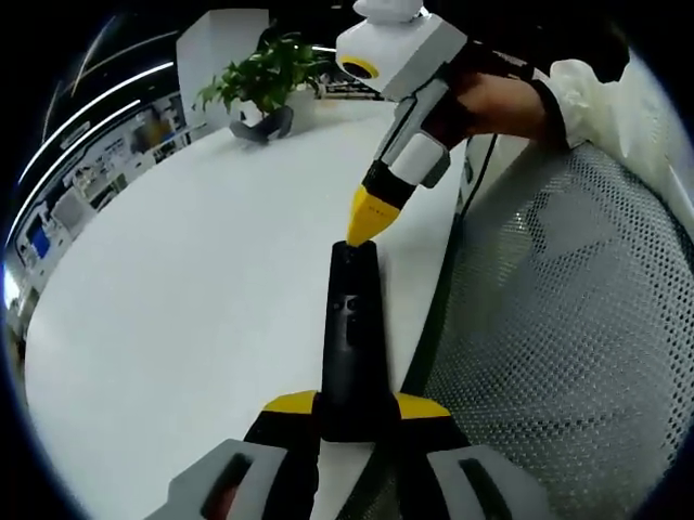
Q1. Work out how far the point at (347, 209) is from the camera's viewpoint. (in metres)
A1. The point at (347, 209) sits about 0.256 m away.

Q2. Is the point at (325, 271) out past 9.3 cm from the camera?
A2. yes

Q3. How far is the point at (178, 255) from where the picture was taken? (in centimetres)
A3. That's 21.5 cm.

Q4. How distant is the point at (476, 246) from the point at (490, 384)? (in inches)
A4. Just about 4.9 in.

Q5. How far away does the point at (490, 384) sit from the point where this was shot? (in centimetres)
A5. Its depth is about 11.1 cm.

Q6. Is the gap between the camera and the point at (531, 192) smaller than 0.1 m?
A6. no

